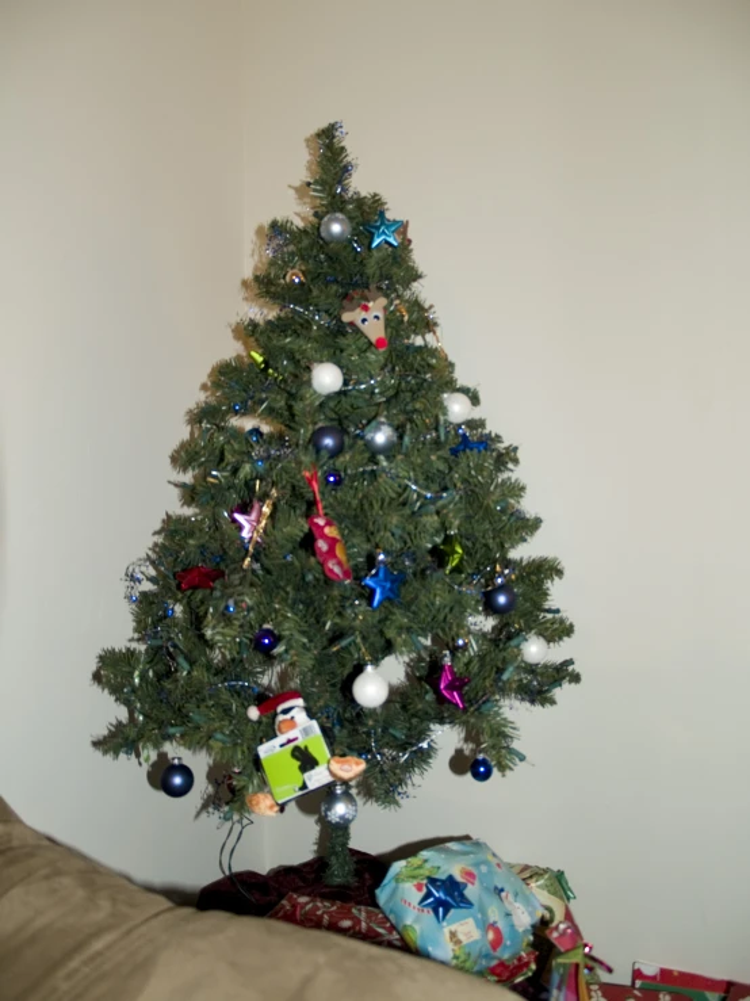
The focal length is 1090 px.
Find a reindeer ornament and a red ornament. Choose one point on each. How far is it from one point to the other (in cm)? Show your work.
Reindeer ornament: pixel (367, 316), depth ≈ 175.7 cm
Red ornament: pixel (328, 538), depth ≈ 165.8 cm
Difference across the image ≈ 35.8 cm
Depth difference = 175.7 − 165.8 = 9.9 cm
Distance = √(difference across the image² + depth difference²) = √(35.8² + 9.9²) = 37.1 cm
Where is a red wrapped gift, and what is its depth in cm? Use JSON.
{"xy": [339, 919], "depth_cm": 175.1}
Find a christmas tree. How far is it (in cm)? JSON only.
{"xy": [339, 541], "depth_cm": 166.7}
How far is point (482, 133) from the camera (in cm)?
215.7
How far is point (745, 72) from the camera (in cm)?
195.8
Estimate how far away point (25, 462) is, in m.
1.777
